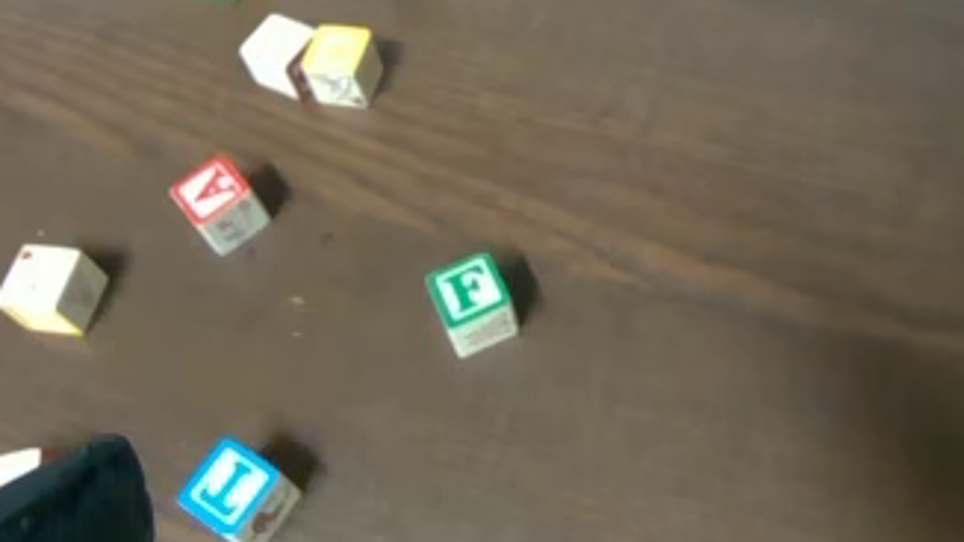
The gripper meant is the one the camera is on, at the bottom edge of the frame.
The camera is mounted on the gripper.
TCP advance needed to reach the green block near (470, 290) ... 284 mm
sideways offset of the green block near (470, 290) from fingertips ... 59 mm left
axial distance tip to the cream-faced wooden cube near (51, 293) ... 291 mm
